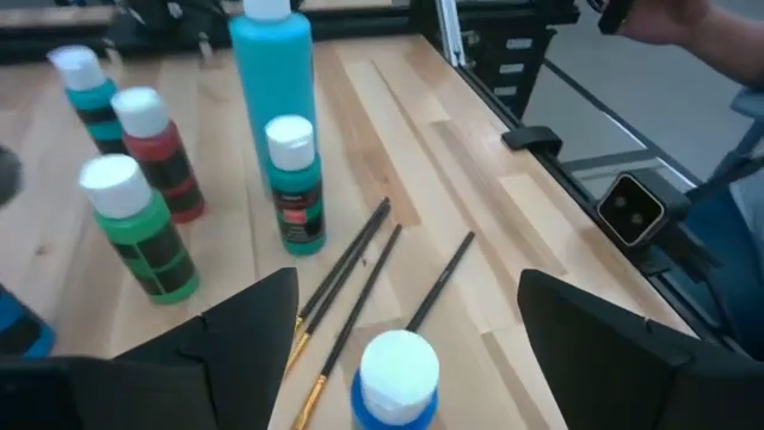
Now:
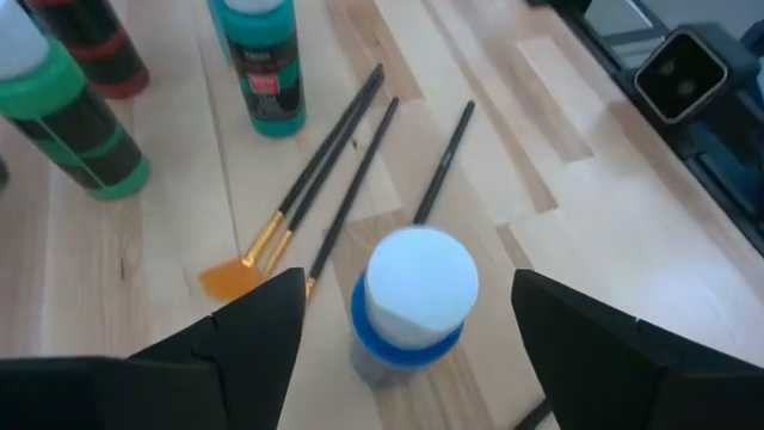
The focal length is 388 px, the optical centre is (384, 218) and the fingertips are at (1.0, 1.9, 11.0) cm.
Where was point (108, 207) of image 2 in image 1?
[163, 309]
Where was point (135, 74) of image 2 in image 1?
[196, 204]
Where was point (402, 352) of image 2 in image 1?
[389, 428]
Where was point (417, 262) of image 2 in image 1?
[398, 354]
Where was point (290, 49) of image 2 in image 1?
[316, 191]
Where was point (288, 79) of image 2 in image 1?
[313, 212]
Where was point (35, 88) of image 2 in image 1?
[138, 223]
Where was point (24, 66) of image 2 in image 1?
[136, 208]
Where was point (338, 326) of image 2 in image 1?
[345, 416]
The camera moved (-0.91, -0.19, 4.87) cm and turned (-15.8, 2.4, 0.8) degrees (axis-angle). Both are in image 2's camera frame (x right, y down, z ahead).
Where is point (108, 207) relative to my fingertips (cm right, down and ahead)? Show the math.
In image 1: (163, 309)
Lens distortion: small
Without the rotation = (163, 309) rotated by (15.8, -2.4, -0.8) degrees = (148, 204)
Parallax in x = 148 - 108 = 40 px
Pixels from centre = 148 - 384 = -236 px
Depth = (focal length * move right - pixels from centre * move ahead) / parallax = (388 * (-0.91) - (-236) * 4.87) / 40 = (-353.08 - (-1149.32)) / 40 = 796.24 / 40 = 19.9 cm
Right of the camera: about -14.4 cm
Down from the camera: about -0.6 cm
From the fingertips = (right, down, depth) - fingertips = (-14.4, -0.6, 19.9) - (1.0, 1.9, 11.0) = (-15.4, -2.5, 8.9) cm
Would the fingertips close on that exact spot? no
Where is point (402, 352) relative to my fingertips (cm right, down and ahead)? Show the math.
In image 1: (389, 428)
Lens distortion: small
Without the rotation = (389, 428) rotated by (15.8, -2.4, -0.8) degrees = (375, 305)
Parallax in y = 305 - 352 = -47 px
Pixels from centre = 305 - 218 = 87 px
Depth = (focal length * move down - pixels from centre * move ahead) / parallax = (388 * (-0.19) - 87 * 4.87) / (-47) = (-73.72 - 423.69) / (-47) = -497.41 / (-47) = 10.6 cm
Right of the camera = (x - centre x) * depth / focal length = (402 - 384) * 10.6 / 388 = 0.5 cm
Down from the camera = (y - centre y) * depth / focal length = (352 - 218) * 10.6 / 388 = 3.7 cm
From the fingertips = (right, down, depth) - fingertips = (0.5, 3.7, 10.6) - (1.0, 1.9, 11.0) = (-0.5, 1.8, -0.4) cm
Would the fingertips close on that exact spot? maybe
